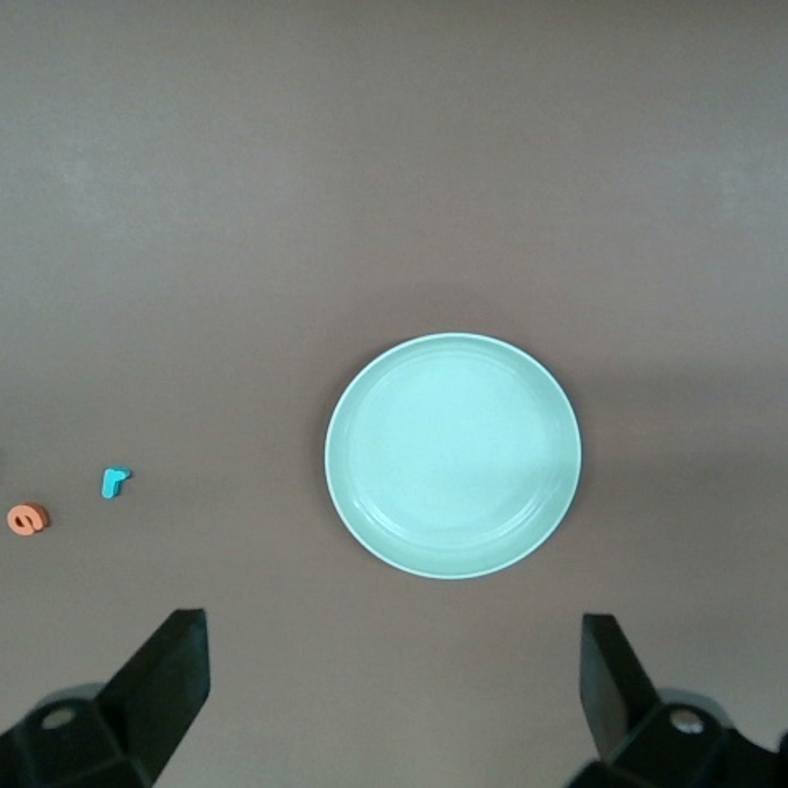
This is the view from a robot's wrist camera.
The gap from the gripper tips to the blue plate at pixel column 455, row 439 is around 13.5 inches.
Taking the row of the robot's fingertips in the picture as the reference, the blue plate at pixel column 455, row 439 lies above it.
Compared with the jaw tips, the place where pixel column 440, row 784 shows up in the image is lower.
